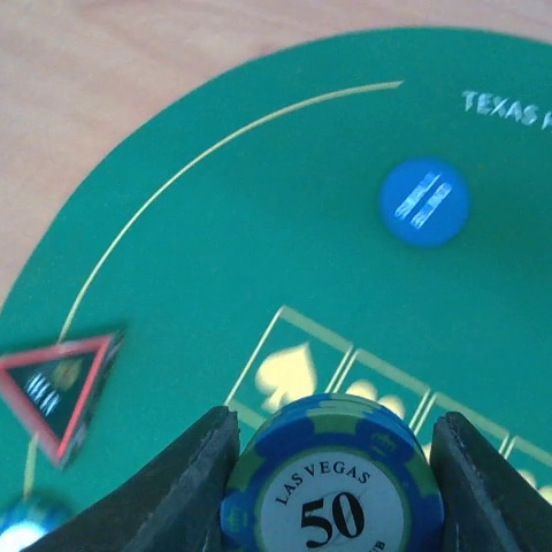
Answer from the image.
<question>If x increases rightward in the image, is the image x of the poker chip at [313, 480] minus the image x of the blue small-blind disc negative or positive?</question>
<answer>negative</answer>
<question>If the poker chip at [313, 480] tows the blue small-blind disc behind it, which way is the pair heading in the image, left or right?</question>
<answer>left</answer>
